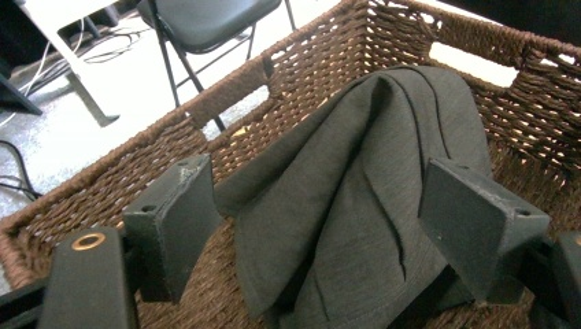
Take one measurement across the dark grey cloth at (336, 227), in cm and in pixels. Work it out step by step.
True size ~ 22.0 cm
Endpoints: (246, 298), (478, 119)
Apparent size = sqrt((478 - 246)**2 + (298 - 119)**2) = 293 px
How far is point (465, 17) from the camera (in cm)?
26.0
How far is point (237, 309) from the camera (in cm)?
25.7
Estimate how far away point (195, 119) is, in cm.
24.9
